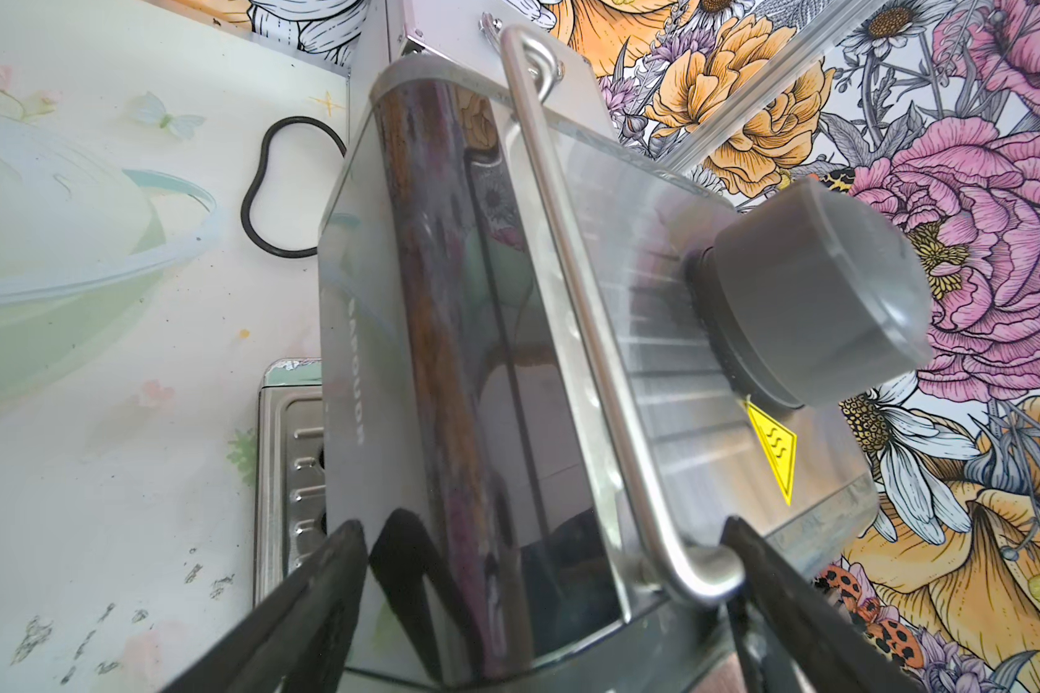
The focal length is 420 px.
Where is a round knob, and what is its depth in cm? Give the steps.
Location: (809, 279)
Edge pixels: (712, 336), (914, 250)
Apparent size = sqrt((914 - 712)^2 + (336 - 250)^2) = 220 px
Real size: about 7.2 cm
Distance from the camera = focal length * real size / apparent size = 420 * 7.2 / 220 = 13.7 cm
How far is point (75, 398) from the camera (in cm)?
23.7
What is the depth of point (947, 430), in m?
0.538
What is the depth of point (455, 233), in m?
0.102
